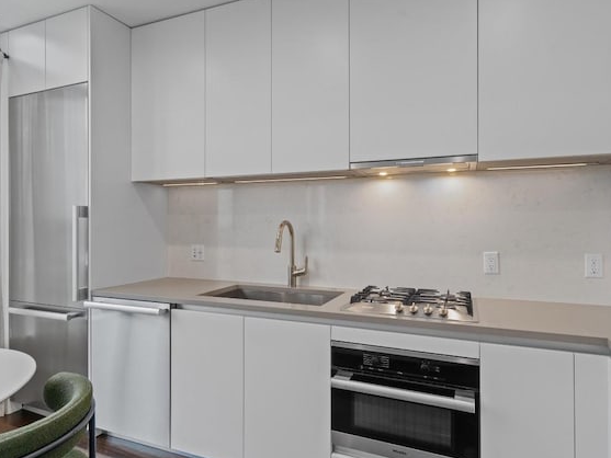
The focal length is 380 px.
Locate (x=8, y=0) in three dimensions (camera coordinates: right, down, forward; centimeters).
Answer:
(-168, -130, 223)

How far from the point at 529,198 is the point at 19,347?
3.20 meters

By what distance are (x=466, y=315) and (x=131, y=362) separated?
179 cm

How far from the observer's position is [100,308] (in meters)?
2.20

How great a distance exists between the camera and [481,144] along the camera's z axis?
5.48 ft

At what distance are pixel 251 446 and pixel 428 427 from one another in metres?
0.87

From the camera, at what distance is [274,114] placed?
2.09 metres

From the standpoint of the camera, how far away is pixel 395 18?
71.2 inches

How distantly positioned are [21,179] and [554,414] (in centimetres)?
311

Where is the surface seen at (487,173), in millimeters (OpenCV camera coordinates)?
(955, -290, 1977)

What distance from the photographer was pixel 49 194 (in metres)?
2.40

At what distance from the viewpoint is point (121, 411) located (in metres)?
2.20

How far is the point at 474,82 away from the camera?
167 centimetres

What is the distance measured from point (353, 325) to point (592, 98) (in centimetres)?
134

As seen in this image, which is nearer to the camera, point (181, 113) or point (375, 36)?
point (375, 36)

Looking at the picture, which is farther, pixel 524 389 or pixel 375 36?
pixel 375 36

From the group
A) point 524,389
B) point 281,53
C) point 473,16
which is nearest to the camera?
point 524,389

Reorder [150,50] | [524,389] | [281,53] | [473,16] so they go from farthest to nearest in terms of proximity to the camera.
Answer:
[150,50] → [281,53] → [473,16] → [524,389]

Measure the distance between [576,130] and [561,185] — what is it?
394 mm

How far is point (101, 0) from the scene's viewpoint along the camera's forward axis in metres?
2.22

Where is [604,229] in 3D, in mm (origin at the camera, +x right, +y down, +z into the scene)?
(1413, 3, 1761)

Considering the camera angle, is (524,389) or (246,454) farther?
(246,454)

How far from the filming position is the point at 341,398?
1662 mm
